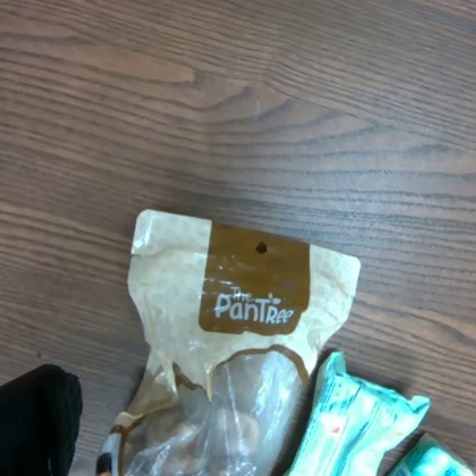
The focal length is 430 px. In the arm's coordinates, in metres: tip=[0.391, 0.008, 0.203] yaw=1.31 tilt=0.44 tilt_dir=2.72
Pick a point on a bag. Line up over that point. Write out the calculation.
Bag: pixel (238, 298)
Where the gripper would land: (256, 291)
Error right in the picture ~ -0.010 m
Error up in the picture ~ -0.004 m
Picture right, in the arm's axes = (cos(yaw), sin(yaw)) = (cos(1.31), sin(1.31)) = (0.258, 0.966)
Picture up, in the arm's axes = (-sin(yaw), cos(yaw)) = (-0.966, 0.258)
Move = error right * picture right + error up * picture up = -0.010 * (0.258, 0.966) + (-0.004) * (-0.966, 0.258) = (0.001, -0.011) m
New position = tip + move = (0.391, 0.008) + (0.001, -0.011) = (0.392, -0.003) m
Distance to move = sqrt(0.001**2 + (-0.011)**2) = 0.011 m
Lined up before moving (within 0.02 m)? 0.011 < 0.02, so yes
